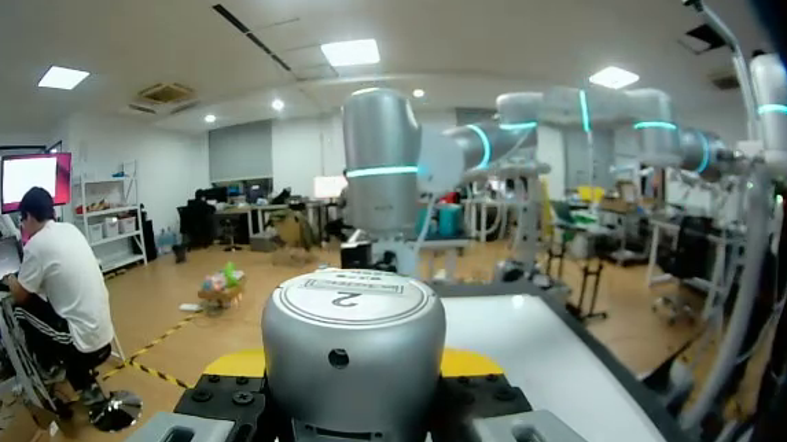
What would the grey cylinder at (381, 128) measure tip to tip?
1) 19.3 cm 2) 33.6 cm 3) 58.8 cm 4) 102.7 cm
1
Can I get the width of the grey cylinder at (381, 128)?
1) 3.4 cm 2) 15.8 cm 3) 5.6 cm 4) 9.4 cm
4
